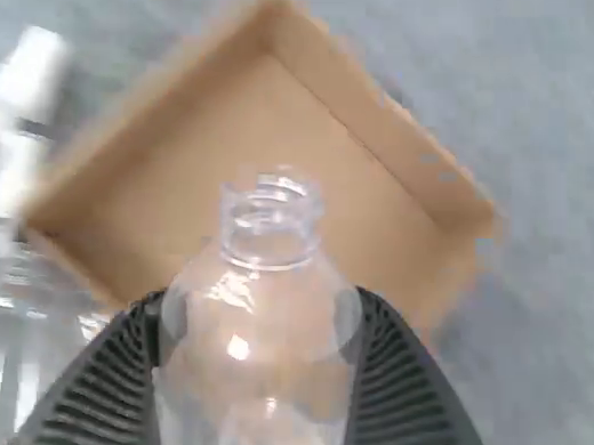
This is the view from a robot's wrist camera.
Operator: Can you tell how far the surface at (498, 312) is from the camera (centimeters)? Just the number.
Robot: 34.7
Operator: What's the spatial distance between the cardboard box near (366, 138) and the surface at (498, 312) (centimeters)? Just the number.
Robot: 14.6
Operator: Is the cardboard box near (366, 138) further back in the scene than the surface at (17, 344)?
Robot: Yep.
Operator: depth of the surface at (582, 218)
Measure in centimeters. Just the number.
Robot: 37.4
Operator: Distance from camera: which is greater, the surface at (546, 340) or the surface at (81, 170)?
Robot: surface at (546, 340)
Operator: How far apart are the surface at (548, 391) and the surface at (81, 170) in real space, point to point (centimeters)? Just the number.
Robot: 31.8
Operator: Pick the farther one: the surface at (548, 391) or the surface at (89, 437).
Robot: surface at (548, 391)
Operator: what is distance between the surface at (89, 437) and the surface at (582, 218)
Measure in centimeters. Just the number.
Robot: 37.7
